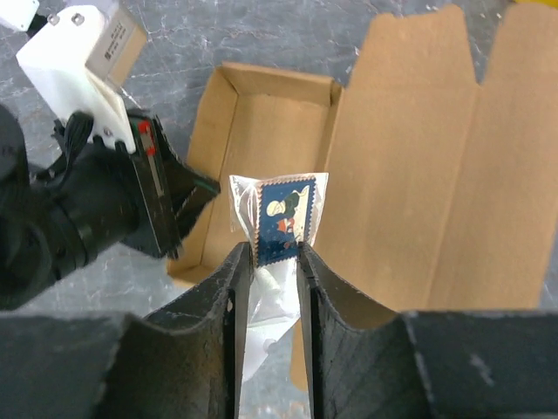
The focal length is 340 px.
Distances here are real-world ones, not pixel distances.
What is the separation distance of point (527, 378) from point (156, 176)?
8.12 inches

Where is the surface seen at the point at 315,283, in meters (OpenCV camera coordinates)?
(0.011, 0.022, 0.103)

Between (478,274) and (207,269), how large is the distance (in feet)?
0.806

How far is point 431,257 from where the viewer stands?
304 mm

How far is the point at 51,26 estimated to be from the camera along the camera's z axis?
0.166m

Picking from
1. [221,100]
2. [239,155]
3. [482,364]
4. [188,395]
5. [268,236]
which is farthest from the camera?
[239,155]

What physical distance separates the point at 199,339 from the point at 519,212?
1.064 ft

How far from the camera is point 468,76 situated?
0.299m

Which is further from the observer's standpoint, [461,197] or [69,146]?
[461,197]

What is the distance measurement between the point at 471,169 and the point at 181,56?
287mm

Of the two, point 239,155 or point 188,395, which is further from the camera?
point 239,155

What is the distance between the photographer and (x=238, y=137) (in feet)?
1.049

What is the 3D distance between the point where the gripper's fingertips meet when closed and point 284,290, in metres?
0.023

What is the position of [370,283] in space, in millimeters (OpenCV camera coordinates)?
(85, 66, 308)

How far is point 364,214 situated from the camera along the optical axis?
1.012 feet

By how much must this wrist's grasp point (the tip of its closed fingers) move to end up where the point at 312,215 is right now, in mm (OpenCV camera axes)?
(18, -16, 1)

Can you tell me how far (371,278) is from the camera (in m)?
0.308

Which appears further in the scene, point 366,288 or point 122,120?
point 366,288

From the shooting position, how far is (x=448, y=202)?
302mm

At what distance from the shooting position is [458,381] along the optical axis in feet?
0.106

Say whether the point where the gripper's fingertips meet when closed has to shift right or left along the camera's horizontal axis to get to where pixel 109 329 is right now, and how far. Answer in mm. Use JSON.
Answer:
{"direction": "left", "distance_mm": 17}

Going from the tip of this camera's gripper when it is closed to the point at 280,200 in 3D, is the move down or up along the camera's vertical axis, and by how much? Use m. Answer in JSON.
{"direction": "up", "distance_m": 0.022}

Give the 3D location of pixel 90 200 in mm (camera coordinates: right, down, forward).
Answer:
(-104, -5, 188)

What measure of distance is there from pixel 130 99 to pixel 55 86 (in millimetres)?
161

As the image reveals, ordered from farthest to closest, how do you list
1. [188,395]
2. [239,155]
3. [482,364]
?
[239,155] > [188,395] > [482,364]

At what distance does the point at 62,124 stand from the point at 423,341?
232 millimetres

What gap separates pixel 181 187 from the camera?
0.839ft
